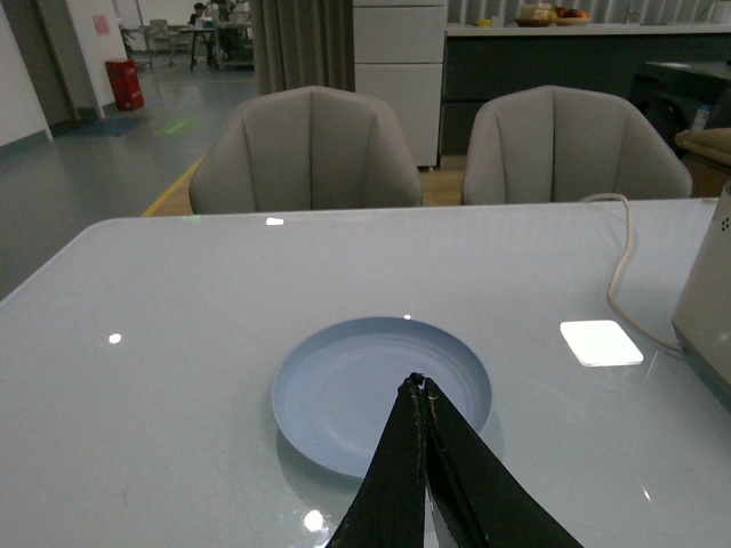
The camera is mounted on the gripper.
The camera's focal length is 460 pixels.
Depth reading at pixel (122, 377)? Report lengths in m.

0.468m

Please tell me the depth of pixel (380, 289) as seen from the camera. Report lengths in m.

0.604m

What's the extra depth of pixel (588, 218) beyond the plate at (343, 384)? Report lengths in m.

0.336m

